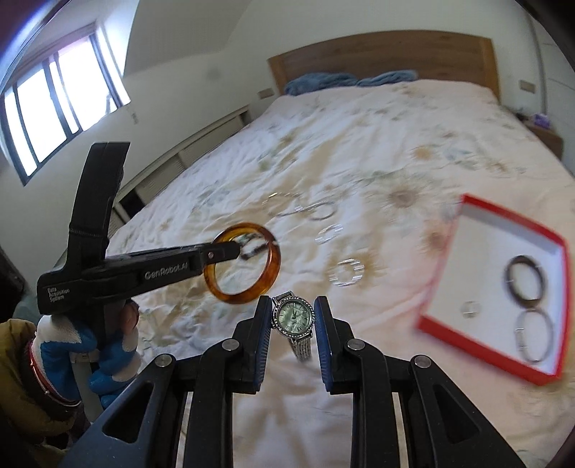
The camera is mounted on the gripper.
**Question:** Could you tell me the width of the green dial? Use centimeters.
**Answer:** 1.8 cm

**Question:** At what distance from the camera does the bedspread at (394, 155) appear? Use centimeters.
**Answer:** 45.5 cm

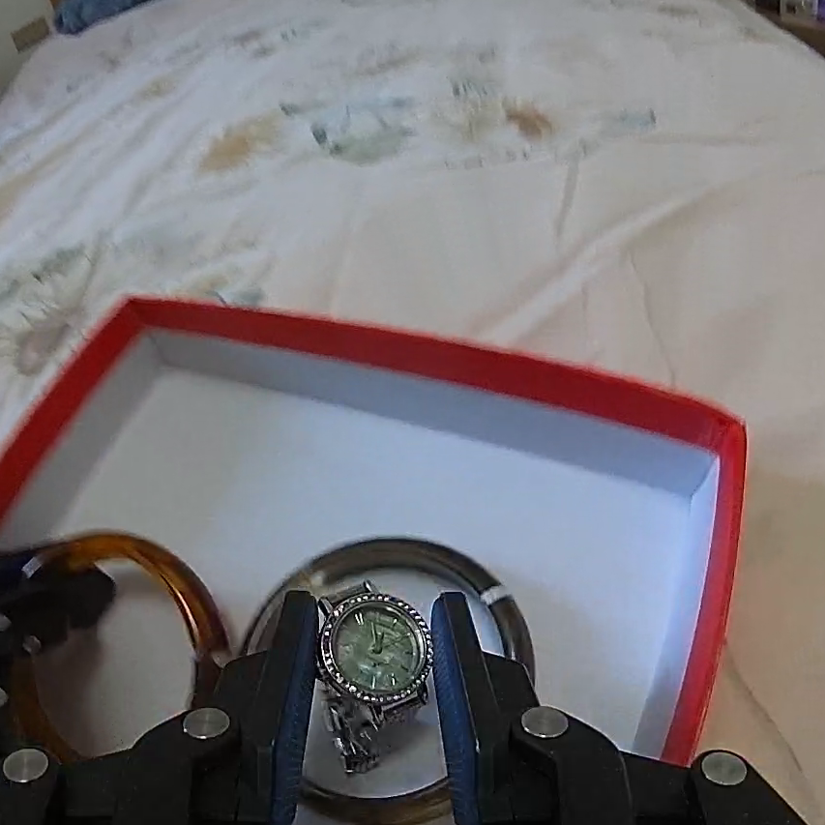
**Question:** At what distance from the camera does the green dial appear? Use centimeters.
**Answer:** 10.9 cm

